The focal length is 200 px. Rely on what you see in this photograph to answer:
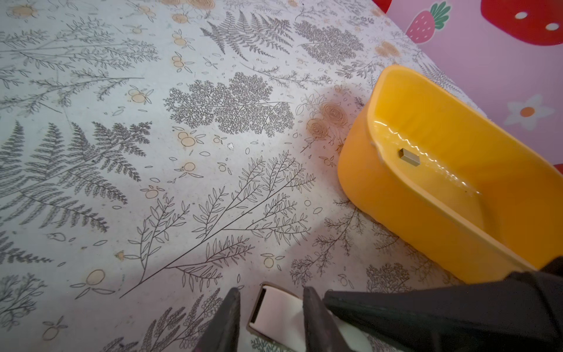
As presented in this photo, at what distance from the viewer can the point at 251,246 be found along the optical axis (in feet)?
0.498

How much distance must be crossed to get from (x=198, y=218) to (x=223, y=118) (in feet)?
0.323

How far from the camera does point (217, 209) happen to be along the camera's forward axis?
0.513 ft

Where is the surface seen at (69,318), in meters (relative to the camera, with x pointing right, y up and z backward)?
(-0.112, -0.068, -0.107)

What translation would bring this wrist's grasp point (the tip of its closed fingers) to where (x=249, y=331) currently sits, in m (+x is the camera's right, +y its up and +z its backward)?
(-0.015, -0.039, -0.034)

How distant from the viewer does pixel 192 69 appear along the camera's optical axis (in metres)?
0.214

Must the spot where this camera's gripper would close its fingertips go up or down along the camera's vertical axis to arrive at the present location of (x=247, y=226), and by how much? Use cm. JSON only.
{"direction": "up", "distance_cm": 1.9}

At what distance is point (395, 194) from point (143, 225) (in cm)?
18.4

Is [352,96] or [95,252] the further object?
[352,96]

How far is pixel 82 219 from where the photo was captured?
128mm

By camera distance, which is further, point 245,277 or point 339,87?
point 339,87

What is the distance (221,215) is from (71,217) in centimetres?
9.4

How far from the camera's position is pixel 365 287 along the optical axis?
164 mm

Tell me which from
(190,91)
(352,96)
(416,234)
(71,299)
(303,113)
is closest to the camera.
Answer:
(71,299)

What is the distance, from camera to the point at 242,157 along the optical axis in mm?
184

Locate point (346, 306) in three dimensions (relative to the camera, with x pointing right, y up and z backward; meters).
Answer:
(0.037, -0.057, -0.098)

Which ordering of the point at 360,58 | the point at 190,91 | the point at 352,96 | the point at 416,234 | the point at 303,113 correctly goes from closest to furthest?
the point at 416,234 → the point at 190,91 → the point at 303,113 → the point at 352,96 → the point at 360,58

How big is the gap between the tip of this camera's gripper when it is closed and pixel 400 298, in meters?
0.058

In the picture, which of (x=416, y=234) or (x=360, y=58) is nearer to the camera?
(x=416, y=234)

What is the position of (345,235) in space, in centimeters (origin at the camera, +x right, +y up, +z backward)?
(6.6, -4.4, -18.0)

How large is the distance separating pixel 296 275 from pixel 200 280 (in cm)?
6.9

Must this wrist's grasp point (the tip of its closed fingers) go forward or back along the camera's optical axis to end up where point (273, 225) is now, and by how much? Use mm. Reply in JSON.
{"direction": "forward", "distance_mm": 70}

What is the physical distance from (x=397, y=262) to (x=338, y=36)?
36.1 cm

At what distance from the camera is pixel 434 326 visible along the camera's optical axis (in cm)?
7.9

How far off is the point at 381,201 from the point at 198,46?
253 millimetres

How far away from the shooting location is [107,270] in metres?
0.121

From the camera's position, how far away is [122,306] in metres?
0.116
